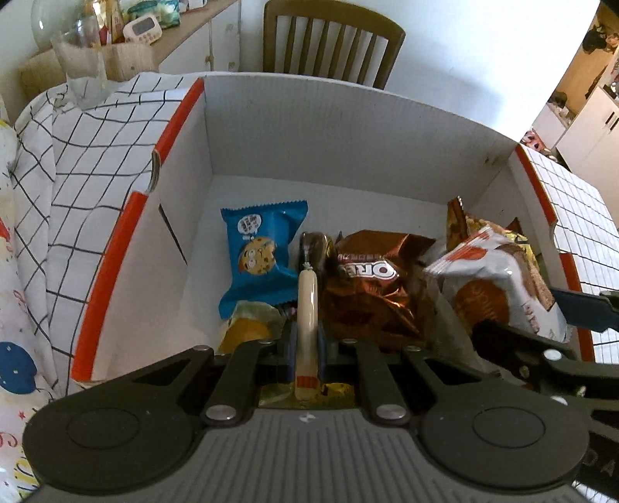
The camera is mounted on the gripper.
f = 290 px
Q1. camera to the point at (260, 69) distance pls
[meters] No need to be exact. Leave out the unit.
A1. 0.87

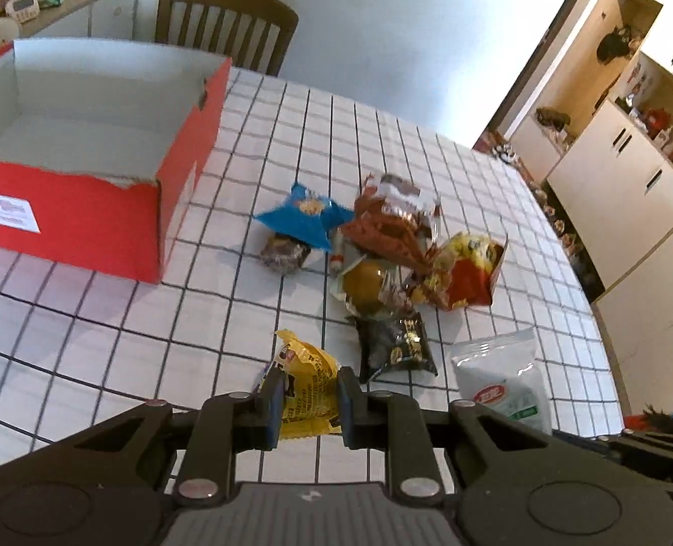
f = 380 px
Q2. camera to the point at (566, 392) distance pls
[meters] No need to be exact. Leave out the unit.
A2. 0.36

